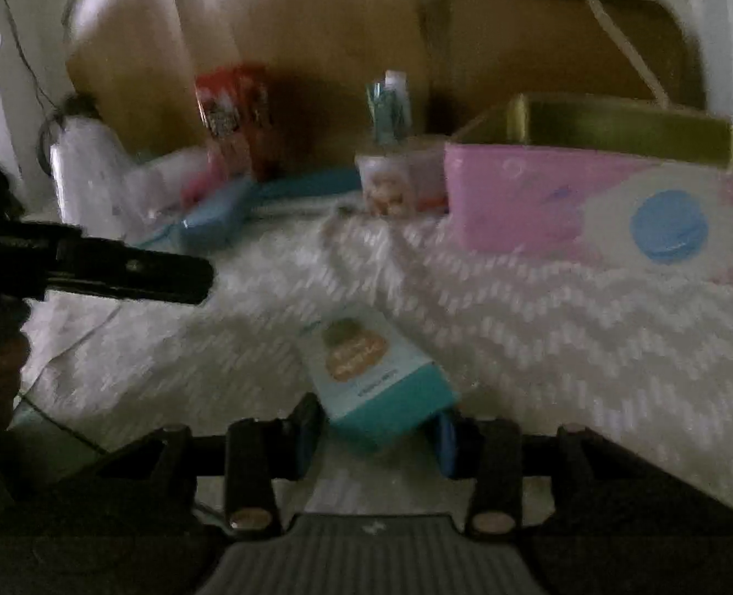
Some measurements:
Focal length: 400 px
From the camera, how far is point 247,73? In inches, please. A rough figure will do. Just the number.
20

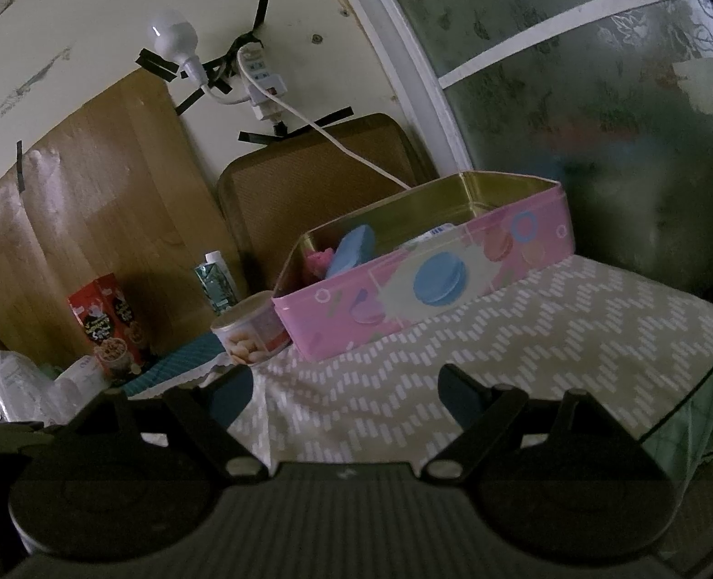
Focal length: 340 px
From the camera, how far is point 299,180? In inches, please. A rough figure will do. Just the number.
22

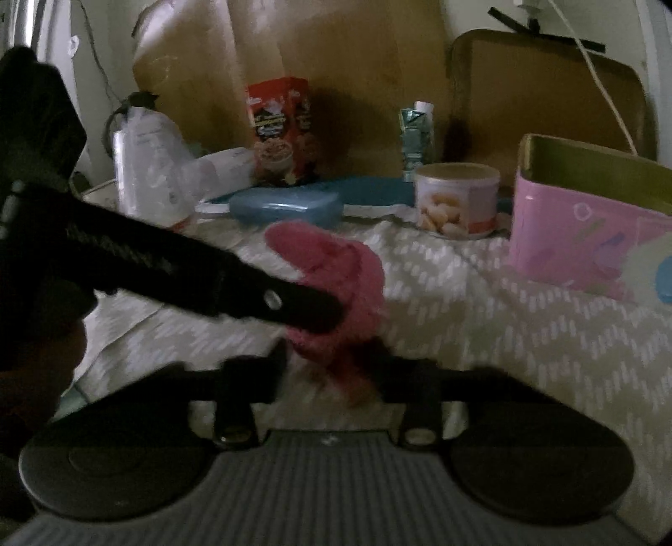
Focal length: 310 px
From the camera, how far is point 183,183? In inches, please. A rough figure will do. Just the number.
13

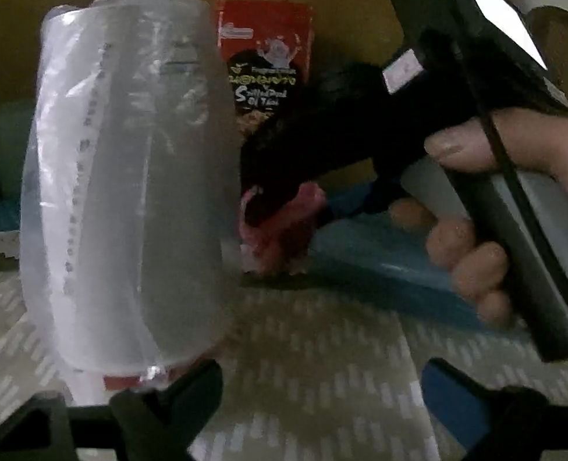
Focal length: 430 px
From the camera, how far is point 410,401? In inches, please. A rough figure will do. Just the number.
7

